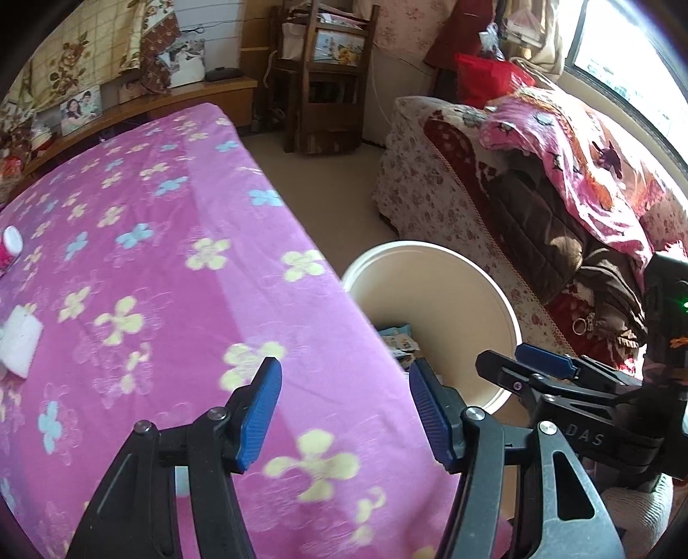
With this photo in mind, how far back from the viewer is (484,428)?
6.5cm

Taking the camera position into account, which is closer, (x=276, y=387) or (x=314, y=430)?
(x=276, y=387)

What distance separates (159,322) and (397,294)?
1.213 ft

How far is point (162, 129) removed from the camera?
14.39 inches

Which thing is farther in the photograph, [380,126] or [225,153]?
[380,126]

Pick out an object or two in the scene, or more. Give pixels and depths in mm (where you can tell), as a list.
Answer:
- pink blanket (581, 164)
- sofa (430, 181): 670 mm
- wooden chair (327, 86): 1108 mm
- white tissue (19, 340)
- bin (508, 310): 335 mm
- small pink-labelled bottle (11, 247)

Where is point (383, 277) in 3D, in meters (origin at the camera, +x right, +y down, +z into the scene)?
(0.061, -0.028, 0.401)

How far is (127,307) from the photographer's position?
6.14 inches

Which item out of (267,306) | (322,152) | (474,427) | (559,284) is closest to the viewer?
(474,427)

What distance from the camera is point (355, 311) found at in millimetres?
195

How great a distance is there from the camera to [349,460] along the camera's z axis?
131mm

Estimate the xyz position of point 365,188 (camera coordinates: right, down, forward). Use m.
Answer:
(0.101, -0.485, 1.122)

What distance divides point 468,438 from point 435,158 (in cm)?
71.9

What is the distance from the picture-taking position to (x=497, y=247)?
53.0cm

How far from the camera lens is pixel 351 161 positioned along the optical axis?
1.26 meters

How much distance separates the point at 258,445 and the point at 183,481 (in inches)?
3.47

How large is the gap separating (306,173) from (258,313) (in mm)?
1117

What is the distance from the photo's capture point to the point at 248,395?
87 mm
